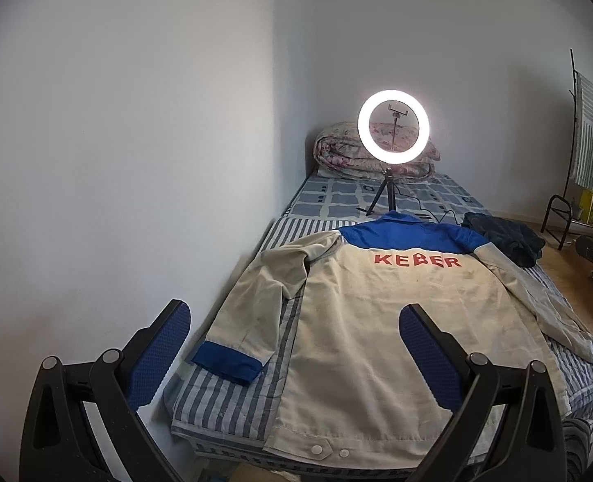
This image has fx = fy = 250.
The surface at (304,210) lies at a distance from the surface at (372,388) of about 765 millimetres.
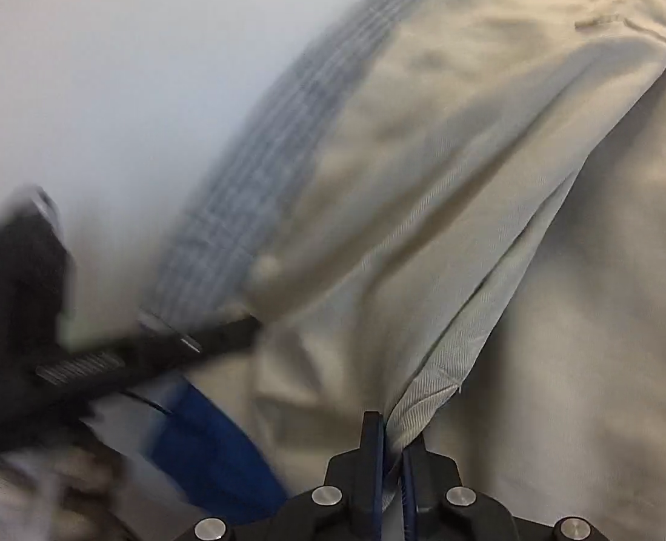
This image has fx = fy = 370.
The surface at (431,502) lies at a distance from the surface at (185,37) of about 438 millimetres.
